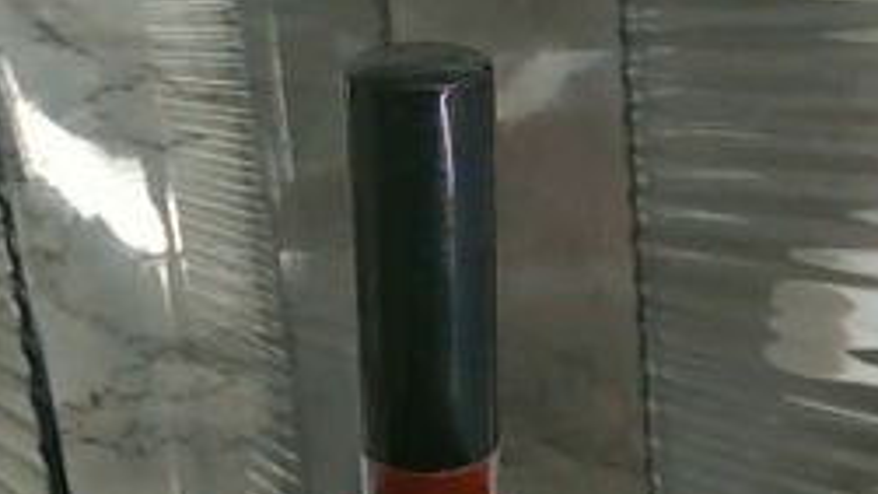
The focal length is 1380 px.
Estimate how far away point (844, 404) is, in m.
0.151
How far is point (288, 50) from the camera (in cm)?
25.6
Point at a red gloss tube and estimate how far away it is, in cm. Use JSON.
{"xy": [421, 103], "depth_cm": 11.7}
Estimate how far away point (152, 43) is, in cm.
24.0
